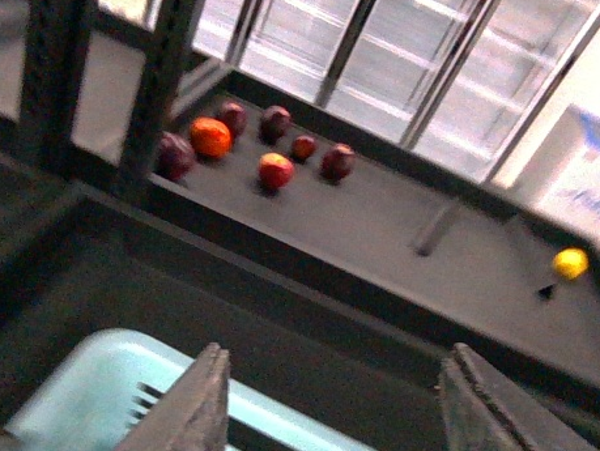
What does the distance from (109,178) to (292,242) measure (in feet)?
1.023

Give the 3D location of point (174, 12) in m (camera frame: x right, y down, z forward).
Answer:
(-0.150, -0.254, 0.628)

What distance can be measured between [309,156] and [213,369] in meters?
1.260

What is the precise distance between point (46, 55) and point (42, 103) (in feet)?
0.225

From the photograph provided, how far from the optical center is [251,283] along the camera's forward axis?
0.758m

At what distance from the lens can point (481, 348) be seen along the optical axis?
870 millimetres

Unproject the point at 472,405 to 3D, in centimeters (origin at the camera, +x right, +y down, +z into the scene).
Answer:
(2.7, 2.8, 8.0)

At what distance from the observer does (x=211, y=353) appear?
0.305 feet

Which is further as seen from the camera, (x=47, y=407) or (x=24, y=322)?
(x=24, y=322)

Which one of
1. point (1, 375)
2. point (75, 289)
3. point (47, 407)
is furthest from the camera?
point (75, 289)

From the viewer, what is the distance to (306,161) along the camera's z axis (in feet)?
4.482

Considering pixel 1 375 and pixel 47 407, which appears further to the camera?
pixel 1 375

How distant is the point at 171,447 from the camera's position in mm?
68

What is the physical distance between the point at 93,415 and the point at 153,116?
427 millimetres

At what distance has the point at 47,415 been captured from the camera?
32.4cm

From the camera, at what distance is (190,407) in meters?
0.077

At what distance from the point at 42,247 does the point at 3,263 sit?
8.1 cm

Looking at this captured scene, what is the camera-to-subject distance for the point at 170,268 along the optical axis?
76.5cm

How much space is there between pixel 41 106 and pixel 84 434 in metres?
0.503

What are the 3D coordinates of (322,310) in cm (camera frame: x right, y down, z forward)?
(3.2, 12.4, 75.8)

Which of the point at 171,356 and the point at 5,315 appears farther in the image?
the point at 5,315

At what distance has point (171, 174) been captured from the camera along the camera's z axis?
97.1cm

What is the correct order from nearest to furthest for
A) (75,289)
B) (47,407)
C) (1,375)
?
(47,407)
(1,375)
(75,289)
